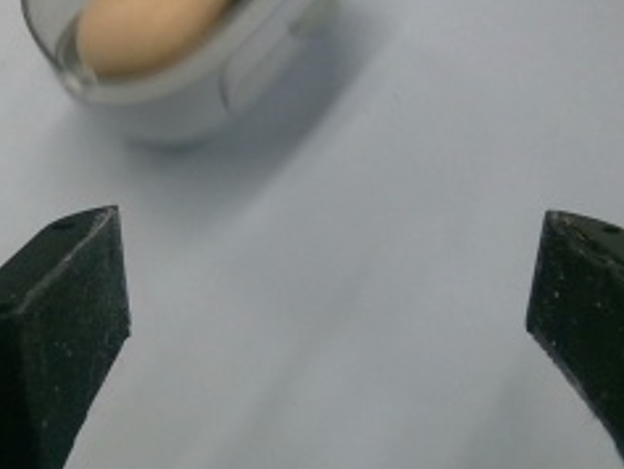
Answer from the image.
distance from camera to the container located at <190, 104>?
Answer: 0.198 m
distance camera pixel <277, 243>
Answer: 0.213 m
What depth would a depth sensor at the camera report for pixel <451, 17>?
Answer: 0.257 m
At what distance from the camera does pixel <272, 64> appear?
Answer: 0.211 m
